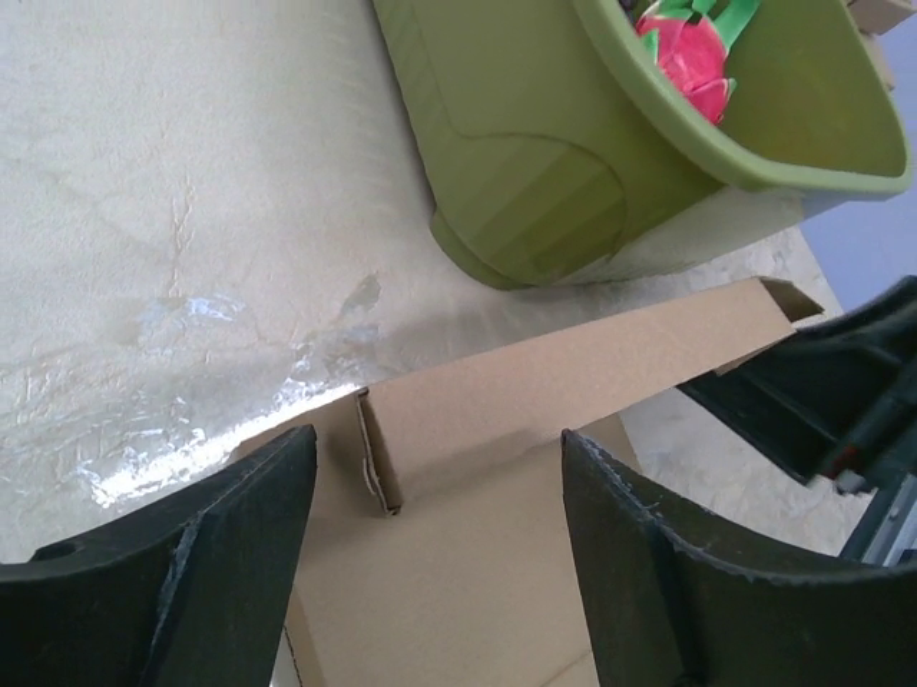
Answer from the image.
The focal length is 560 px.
In screen terms, is the olive-green plastic bin at column 575, row 171 up or down from the box at column 450, row 593?
Answer: up
Toward which side of the photo does the olive-green plastic bin at column 575, row 171 have to be moved to sit in line with the gripper?
Answer: left
If we drive the gripper forward 2 in, do the fingertips stop short of the point where they'd be even with the olive-green plastic bin at column 575, row 171?
Answer: yep
